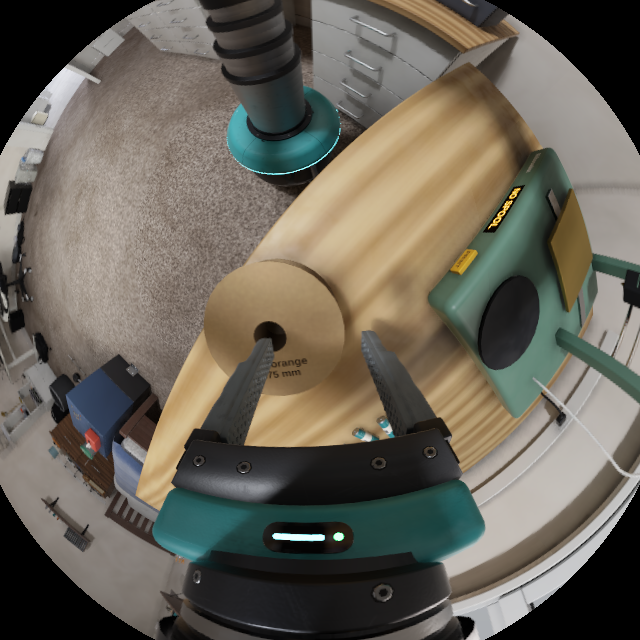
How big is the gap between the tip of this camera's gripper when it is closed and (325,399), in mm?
142

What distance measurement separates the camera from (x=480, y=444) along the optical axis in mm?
344

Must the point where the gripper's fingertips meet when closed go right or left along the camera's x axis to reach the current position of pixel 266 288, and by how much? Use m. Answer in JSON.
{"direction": "left", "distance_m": 0.044}

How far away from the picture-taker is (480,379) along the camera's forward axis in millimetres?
278

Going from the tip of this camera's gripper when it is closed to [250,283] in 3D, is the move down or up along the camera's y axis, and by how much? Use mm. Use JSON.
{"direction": "up", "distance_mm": 51}

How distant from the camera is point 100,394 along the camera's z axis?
0.799m

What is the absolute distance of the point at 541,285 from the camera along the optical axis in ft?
0.547

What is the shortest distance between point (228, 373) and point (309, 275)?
134 mm

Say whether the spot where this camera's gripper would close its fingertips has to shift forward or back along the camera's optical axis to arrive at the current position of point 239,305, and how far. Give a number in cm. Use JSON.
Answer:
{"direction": "forward", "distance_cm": 2.2}

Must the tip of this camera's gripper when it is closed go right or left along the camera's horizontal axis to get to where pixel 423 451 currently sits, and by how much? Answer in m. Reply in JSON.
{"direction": "right", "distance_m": 0.031}

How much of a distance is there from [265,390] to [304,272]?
13.0cm

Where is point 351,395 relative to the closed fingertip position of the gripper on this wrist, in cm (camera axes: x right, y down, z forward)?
(4.5, 8.2, 11.0)

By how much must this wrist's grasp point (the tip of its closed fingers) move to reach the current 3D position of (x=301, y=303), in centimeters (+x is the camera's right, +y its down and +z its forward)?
(-1.4, -3.3, 2.2)

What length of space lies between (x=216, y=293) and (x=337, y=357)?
0.130 m

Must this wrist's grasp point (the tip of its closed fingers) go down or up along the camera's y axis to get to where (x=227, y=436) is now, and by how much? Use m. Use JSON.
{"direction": "down", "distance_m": 0.027}

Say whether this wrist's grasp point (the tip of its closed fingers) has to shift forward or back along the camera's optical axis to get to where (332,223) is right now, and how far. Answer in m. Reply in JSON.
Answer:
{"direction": "forward", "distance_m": 0.041}

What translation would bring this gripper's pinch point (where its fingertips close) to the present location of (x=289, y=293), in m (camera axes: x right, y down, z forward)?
(-0.024, -0.042, 0.019)

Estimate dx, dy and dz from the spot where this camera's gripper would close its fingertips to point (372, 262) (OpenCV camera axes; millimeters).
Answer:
(59, -80, 54)

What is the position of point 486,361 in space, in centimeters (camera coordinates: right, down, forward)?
(18.6, 4.6, 19.0)

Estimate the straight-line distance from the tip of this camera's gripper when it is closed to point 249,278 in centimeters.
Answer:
8.2
